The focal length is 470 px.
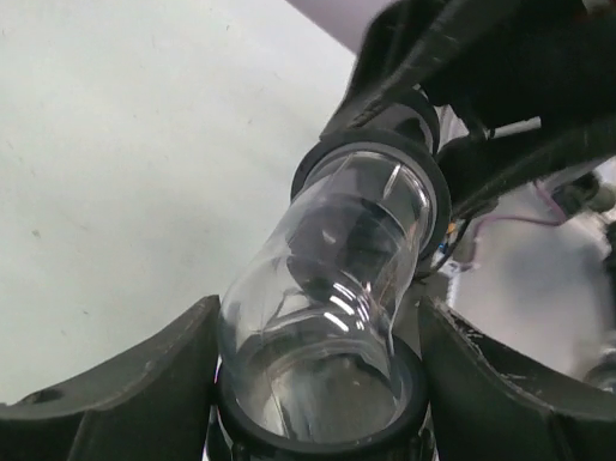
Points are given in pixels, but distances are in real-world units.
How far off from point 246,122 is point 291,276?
0.444 metres

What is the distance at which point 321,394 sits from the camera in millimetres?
117

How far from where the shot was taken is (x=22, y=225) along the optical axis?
380 mm

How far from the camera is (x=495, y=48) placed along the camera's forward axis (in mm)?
214

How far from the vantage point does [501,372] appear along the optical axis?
87 millimetres

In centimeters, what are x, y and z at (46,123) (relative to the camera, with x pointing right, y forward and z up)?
(-23.4, 43.2, 9.5)

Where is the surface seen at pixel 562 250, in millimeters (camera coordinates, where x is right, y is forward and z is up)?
(429, 775, -34)

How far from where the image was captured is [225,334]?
13.3 cm

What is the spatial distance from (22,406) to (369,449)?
0.231 ft

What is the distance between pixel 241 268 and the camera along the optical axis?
0.460 m

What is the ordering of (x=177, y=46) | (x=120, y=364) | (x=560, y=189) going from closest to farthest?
(x=120, y=364) < (x=177, y=46) < (x=560, y=189)

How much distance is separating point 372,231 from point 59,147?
0.366m

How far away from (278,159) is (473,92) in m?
0.342

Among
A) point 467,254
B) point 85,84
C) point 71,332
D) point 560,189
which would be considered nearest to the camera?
point 71,332

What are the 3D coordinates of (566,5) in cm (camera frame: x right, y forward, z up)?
(10.5, 18.9, 9.2)

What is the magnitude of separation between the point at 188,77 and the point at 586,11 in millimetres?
444

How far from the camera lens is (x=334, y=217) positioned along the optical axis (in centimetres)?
16.4

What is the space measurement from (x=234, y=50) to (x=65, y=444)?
23.93 inches

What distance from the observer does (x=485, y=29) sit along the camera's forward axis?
0.185 metres

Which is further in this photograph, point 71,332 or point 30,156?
point 30,156

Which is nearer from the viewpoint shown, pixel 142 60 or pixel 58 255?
pixel 58 255

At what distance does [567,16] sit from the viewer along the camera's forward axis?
0.191m

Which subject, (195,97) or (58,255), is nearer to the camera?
(58,255)
